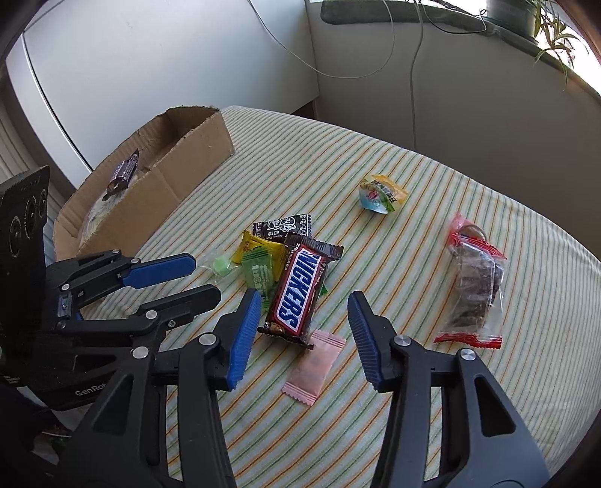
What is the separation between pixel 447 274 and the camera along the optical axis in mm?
145

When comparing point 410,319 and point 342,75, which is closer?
point 410,319

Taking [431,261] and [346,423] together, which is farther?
[431,261]

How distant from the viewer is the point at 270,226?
183 millimetres

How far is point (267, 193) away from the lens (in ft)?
0.714

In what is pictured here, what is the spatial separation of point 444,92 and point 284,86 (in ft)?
1.285

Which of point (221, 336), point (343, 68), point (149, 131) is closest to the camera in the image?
point (221, 336)

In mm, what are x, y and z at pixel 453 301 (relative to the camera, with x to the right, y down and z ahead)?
(107, 46, 134)

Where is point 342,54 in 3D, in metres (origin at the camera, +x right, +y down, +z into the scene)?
(0.103, -0.468, 0.454)

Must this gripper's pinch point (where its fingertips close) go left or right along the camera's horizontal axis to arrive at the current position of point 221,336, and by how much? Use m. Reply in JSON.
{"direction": "left", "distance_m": 0.031}

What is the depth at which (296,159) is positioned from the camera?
0.789 ft

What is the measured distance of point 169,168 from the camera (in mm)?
196

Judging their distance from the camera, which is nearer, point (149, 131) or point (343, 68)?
point (149, 131)

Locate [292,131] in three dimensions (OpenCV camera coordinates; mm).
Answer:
(-13, -135, 276)

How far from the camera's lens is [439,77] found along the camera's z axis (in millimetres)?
348

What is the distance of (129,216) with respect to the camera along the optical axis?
0.175m

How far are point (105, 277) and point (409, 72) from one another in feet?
2.023

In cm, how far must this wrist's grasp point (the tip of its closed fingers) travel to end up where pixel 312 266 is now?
2.4

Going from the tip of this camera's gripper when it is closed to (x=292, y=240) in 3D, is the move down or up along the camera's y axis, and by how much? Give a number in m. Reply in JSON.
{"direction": "up", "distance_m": 0.033}

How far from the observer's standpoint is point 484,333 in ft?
0.360

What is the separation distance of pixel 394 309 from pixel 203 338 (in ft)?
0.391

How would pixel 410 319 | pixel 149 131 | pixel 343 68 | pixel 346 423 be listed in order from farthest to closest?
1. pixel 343 68
2. pixel 149 131
3. pixel 410 319
4. pixel 346 423

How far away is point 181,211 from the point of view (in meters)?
0.225

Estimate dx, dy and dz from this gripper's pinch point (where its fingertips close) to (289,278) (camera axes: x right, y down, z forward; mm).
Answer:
(-9, -11, 12)

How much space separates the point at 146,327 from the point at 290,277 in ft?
0.295

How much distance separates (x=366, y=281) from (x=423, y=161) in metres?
0.150

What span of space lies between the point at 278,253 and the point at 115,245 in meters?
0.164
